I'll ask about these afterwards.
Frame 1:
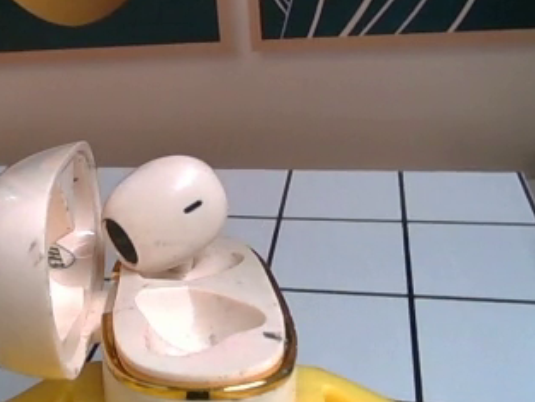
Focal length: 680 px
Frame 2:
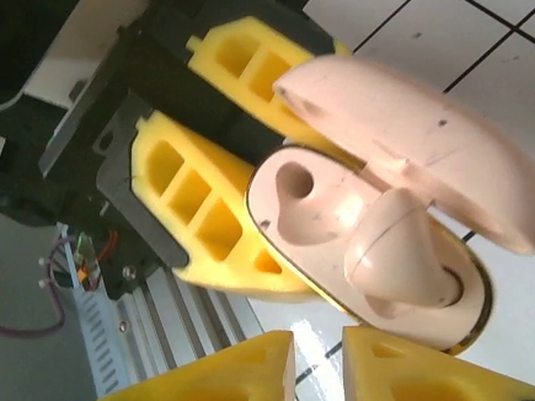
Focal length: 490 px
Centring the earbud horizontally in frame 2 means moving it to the left.
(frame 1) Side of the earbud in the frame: left.
